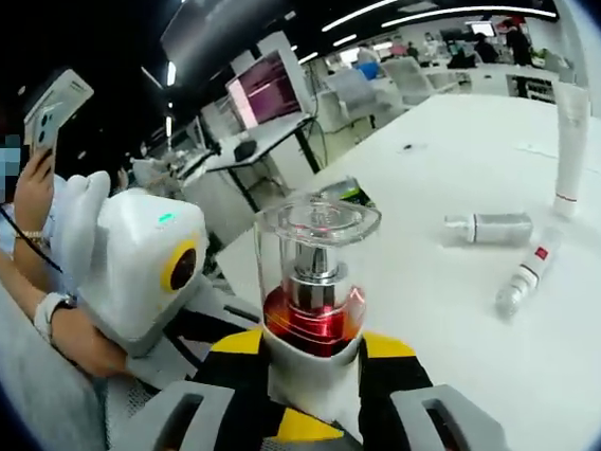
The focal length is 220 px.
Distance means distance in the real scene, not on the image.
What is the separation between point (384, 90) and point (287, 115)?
208.6 cm

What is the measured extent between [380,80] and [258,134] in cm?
220.5

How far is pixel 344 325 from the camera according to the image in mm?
79

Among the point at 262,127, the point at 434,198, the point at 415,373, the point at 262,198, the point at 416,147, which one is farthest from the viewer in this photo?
the point at 262,198

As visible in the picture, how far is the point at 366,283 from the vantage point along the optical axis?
255mm

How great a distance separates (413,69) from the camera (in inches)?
49.80

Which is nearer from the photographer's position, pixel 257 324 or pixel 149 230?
pixel 149 230

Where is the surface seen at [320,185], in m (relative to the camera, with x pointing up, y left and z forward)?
(0.091, -0.045, 0.509)

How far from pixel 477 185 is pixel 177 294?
0.408 m

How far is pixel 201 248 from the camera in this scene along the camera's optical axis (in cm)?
10.6

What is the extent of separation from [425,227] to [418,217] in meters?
0.024

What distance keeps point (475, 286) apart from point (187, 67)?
1.024 meters

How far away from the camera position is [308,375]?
7.9cm

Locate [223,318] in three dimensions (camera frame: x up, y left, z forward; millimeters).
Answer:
(-60, 51, 132)

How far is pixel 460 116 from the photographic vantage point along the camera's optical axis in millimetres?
508

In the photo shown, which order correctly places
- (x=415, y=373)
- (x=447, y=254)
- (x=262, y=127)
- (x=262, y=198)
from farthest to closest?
(x=262, y=198), (x=262, y=127), (x=447, y=254), (x=415, y=373)

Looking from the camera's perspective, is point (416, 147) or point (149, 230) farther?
point (416, 147)

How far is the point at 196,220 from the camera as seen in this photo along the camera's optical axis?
3.78 inches

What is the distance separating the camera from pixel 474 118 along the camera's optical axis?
18.45 inches

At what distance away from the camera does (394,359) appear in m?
0.075

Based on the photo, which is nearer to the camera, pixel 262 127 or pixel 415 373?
pixel 415 373

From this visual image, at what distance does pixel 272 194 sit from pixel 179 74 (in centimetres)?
160.5

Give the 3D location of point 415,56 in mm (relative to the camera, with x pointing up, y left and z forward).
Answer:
(3696, -2409, 3327)
